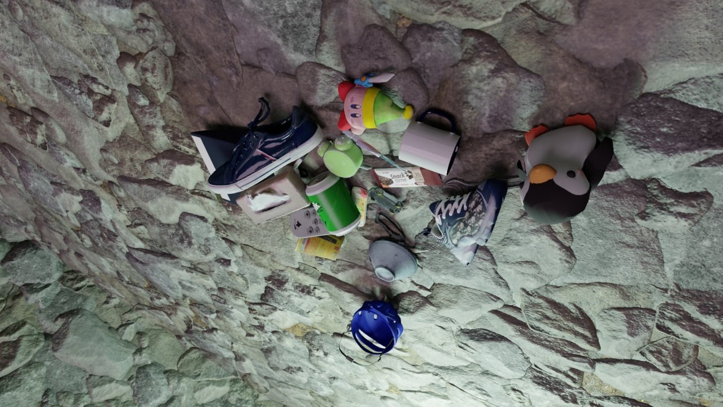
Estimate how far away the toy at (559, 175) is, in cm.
84.2
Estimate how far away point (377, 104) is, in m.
0.936
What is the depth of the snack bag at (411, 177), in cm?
112.0
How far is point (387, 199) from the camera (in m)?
1.174
